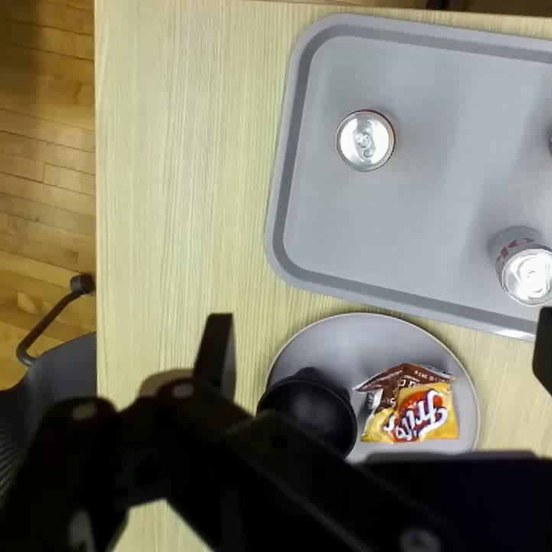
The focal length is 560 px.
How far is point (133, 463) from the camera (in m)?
0.109
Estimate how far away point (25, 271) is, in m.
1.655
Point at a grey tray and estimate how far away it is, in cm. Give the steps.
Position in the image: (444, 199)
Endpoints: (468, 327), (512, 36)
Size in pixels = sqrt((512 - 468)**2 + (327 - 36)**2) = 294 px
Actual size ~ 30.4 cm
Distance from the camera = focal length * actual size / size in pixels = 560 * 30.4 / 294 = 57.9 cm
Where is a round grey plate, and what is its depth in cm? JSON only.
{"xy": [352, 336], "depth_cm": 68.2}
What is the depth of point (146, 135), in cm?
68.1
